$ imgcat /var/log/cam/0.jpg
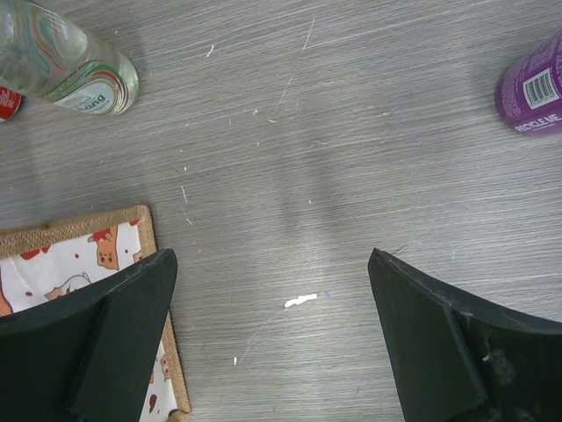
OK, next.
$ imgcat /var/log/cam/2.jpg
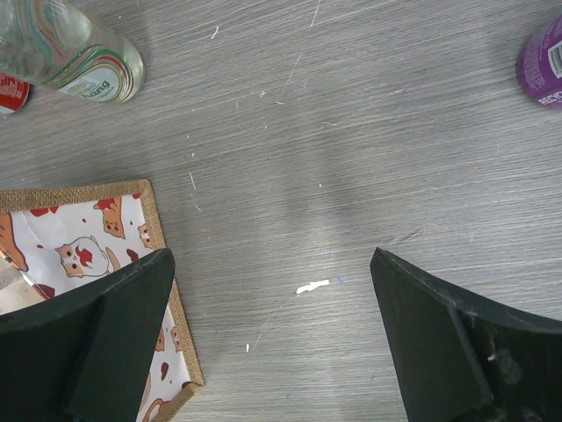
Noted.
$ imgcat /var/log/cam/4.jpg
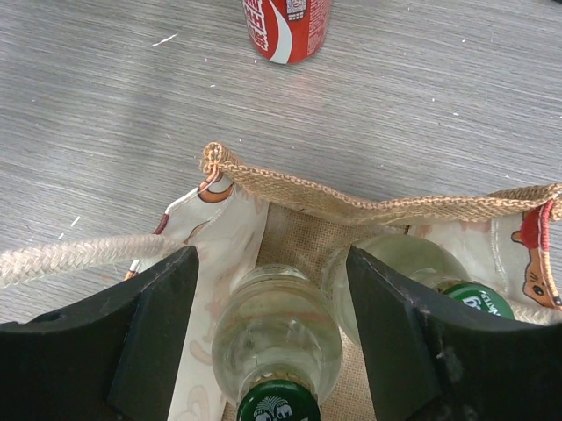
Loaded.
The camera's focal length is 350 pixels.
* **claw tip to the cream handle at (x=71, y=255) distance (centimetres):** 7.8
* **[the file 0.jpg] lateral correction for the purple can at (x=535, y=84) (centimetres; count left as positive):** -16.6
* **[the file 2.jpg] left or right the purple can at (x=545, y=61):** right
